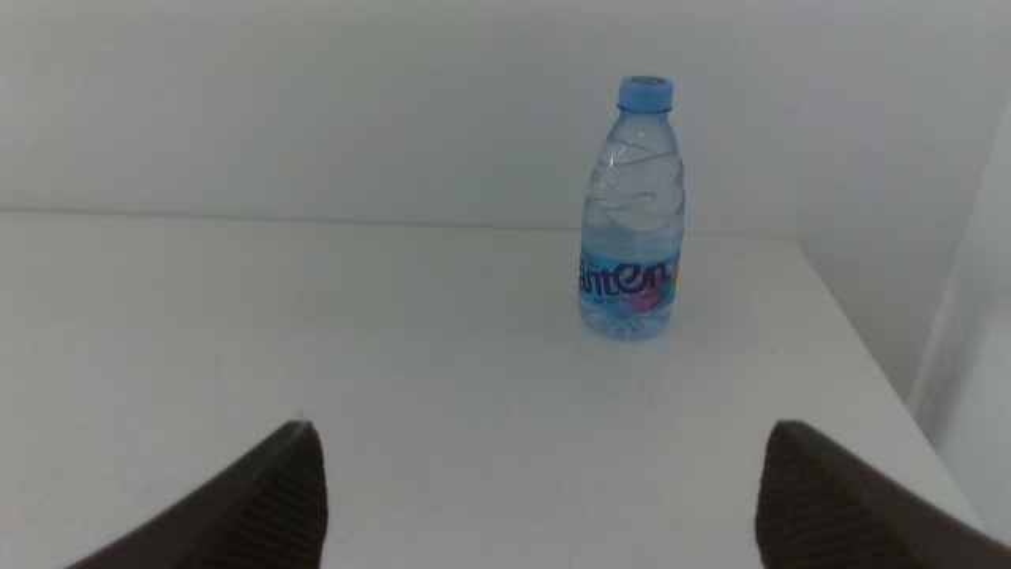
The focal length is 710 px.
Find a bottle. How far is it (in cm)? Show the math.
Pixel: (634, 206)
Opposite edges: (626, 339), (641, 75)
Size in pixels = √((641 - 626)² + (339 - 75)²) = 264 px
True size ≈ 16.7 cm
Distance from the camera = focal length · true size / size in pixels = 710 · 16.7 / 264 = 44.9 cm
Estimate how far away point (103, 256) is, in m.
0.57
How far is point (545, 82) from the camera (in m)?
0.58
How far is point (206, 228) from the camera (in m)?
0.62
